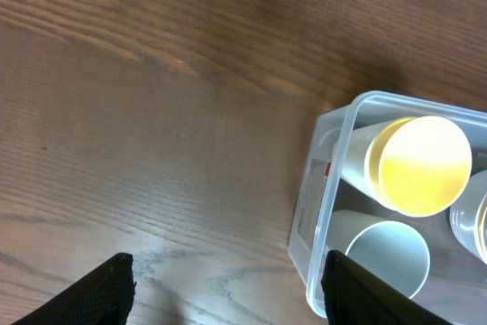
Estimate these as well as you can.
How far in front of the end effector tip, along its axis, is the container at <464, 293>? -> The container at <464, 293>: 178 millimetres.
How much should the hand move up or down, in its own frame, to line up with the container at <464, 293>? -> You'd move 227 millimetres down.
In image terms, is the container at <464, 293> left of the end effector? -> No
